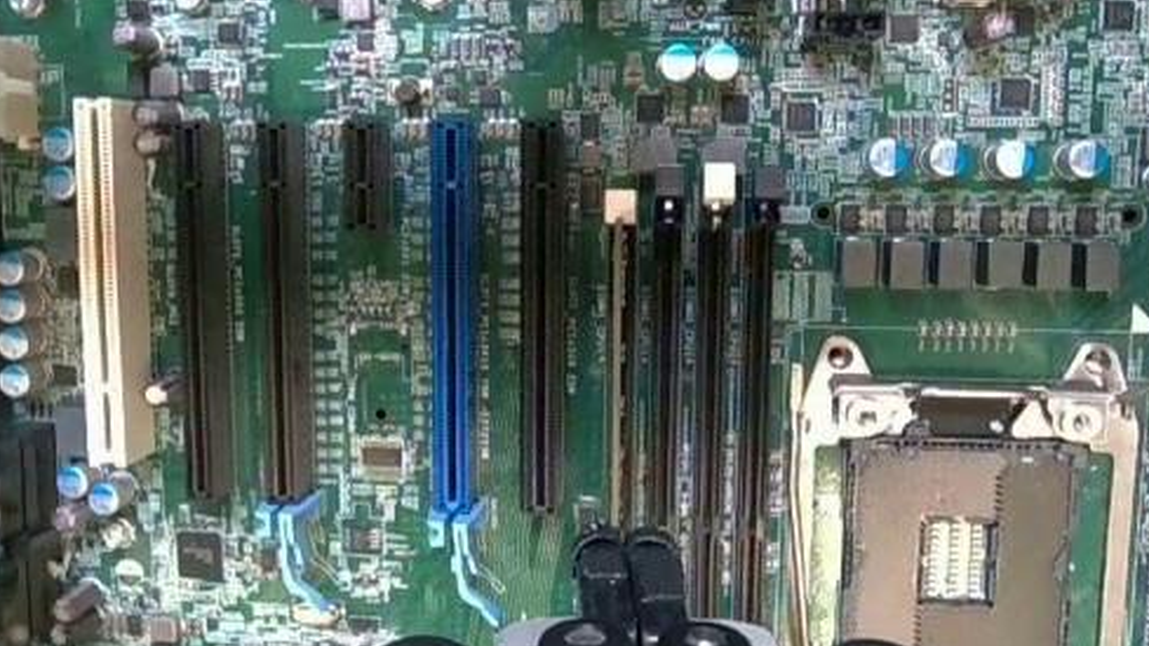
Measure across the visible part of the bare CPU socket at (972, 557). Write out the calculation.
True size ≈ 4.8 cm
Edge pixels: (848, 551), (1064, 563)
Apparent size = √((1064 − 848)² + (563 − 551)²) = 216 px
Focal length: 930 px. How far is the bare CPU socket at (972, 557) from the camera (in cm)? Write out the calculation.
Depth = focal length × true size ÷ apparent size = 930 × 4.8 ÷ 216 = 20.7 cm
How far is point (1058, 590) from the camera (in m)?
0.21
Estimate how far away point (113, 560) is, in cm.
23.5
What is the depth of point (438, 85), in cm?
21.4
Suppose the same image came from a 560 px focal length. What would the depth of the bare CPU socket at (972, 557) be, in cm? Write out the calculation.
Depth = focal length × true size ÷ apparent size = 560 × 4.8 ÷ 216 = 12.4 cm
